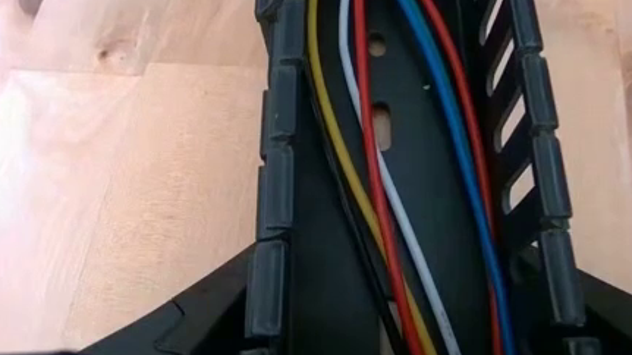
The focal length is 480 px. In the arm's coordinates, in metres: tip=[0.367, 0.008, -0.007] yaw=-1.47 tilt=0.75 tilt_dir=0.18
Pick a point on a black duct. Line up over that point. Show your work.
Black duct: pixel (431, 185)
Where the gripper would land: (398, 267)
Offset right in the picture ≈ 0.008 m
Offset up in the picture ≈ 0.015 m
Picture right, in the arm's axes = (cos(yaw), sin(yaw)) = (cos(-1.47), sin(-1.47)) = (0.101, -0.995)
Picture up, in the arm's axes = (-sin(yaw), cos(yaw)) = (0.995, 0.101)
Move = offset right × picture right + offset up × picture up = 0.008 × (0.101, -0.995) + 0.015 × (0.995, 0.101) = (0.016, -0.006) m
Goal = tip + move = (0.367, 0.008) + (0.016, -0.006) = (0.383, 0.002) m
Distance to move = √(0.016² + (-0.006)²) = 0.017 m
Lined up before the move (within 0.02 m)? 0.017 < 0.02, so yes
